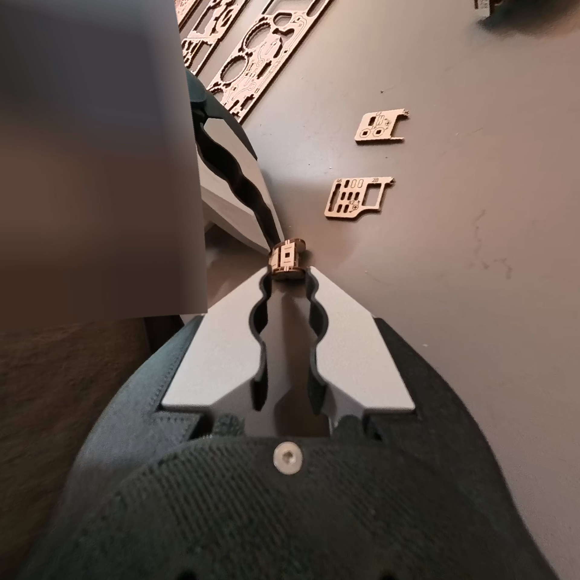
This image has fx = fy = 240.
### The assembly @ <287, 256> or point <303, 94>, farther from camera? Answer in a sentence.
Point <303, 94>, it's more distant.

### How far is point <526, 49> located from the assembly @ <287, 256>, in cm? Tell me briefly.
~17.5 centimeters

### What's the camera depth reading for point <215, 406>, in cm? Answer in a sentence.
Its depth is about 6.3 centimeters.

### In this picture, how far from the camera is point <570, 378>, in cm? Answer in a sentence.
Its depth is about 9.4 centimeters.

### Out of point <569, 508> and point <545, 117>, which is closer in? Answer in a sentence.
That's point <569, 508>.

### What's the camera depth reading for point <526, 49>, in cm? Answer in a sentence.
I'd say 13.5 centimeters.

